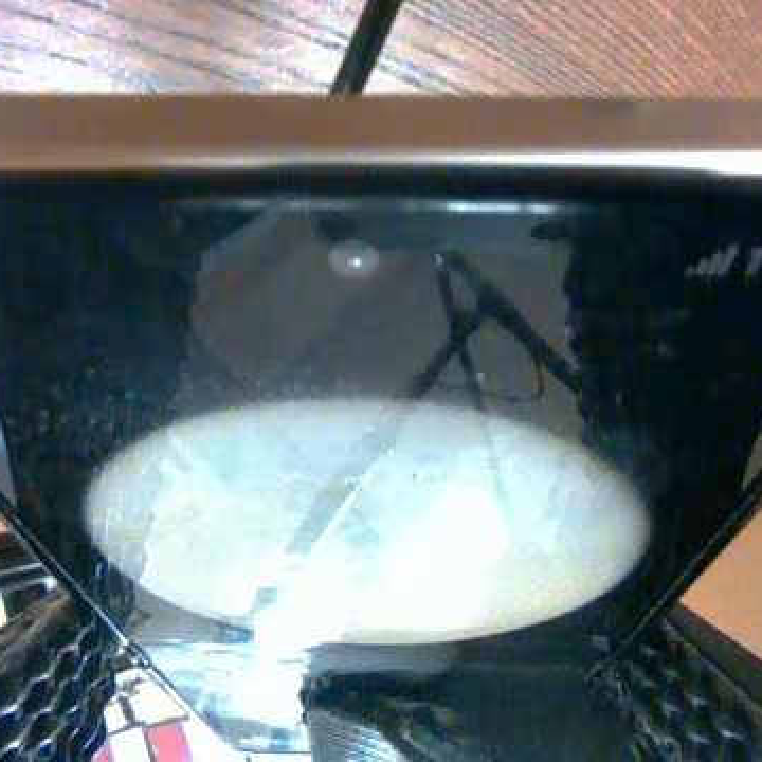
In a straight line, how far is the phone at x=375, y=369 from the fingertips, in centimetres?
Close to 5.0cm.
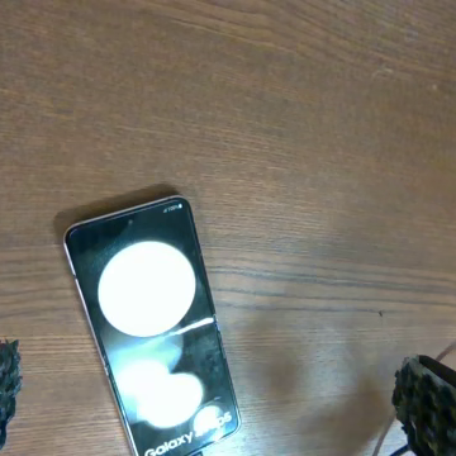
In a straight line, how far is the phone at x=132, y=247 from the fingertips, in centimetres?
Close to 14.4cm.
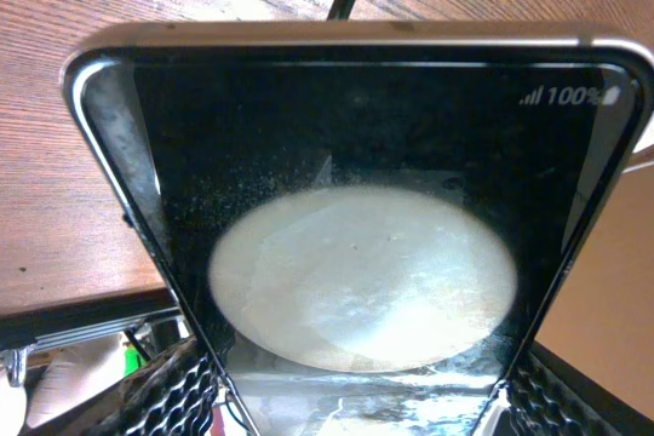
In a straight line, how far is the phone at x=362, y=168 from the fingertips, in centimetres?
Close to 5.5cm.
